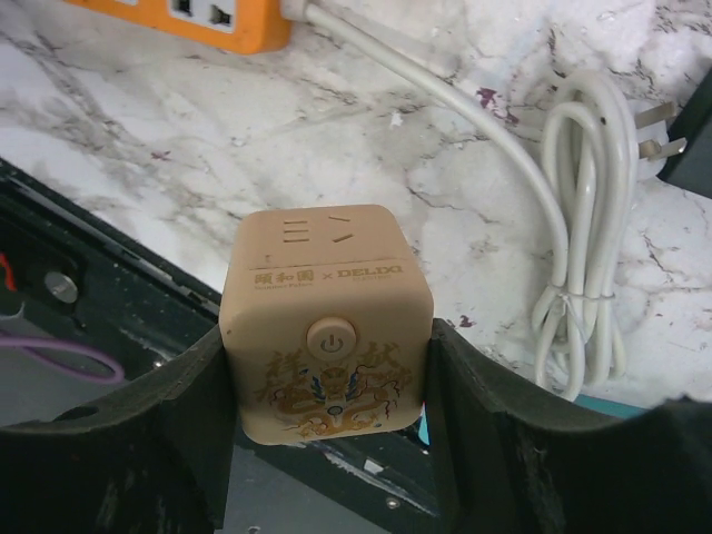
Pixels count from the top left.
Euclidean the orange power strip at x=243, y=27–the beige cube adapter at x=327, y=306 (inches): 6.0
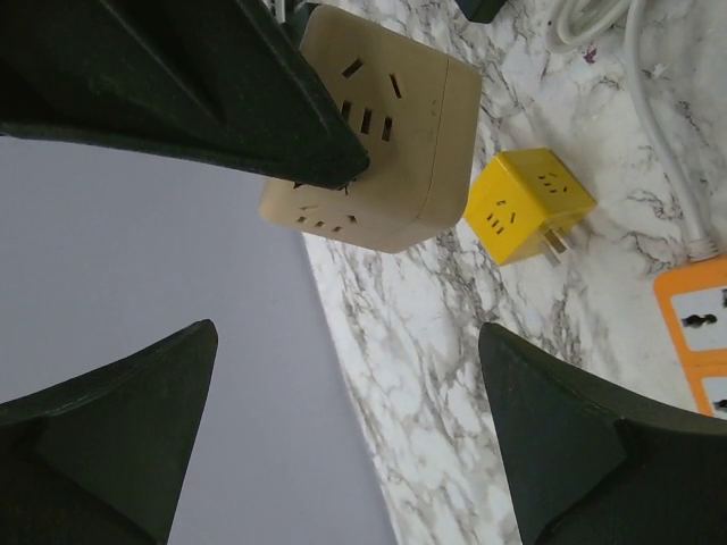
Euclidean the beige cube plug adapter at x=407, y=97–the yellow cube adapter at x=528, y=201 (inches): 7.4
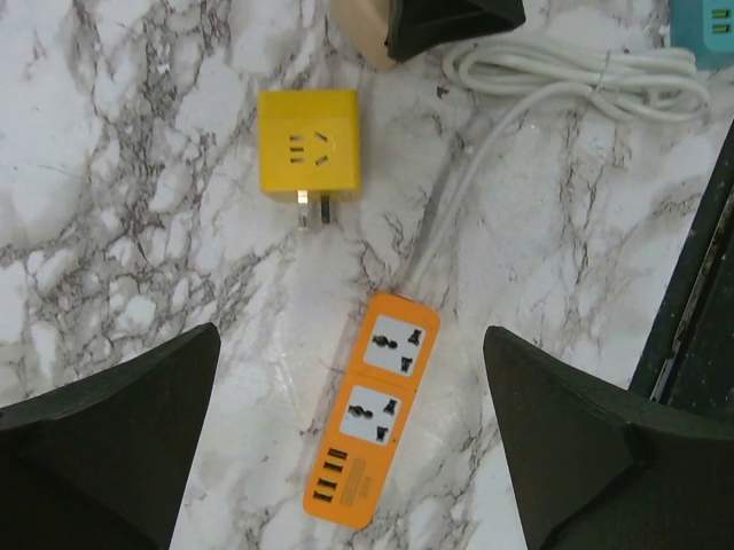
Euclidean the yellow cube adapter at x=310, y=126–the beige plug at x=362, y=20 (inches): 2.6
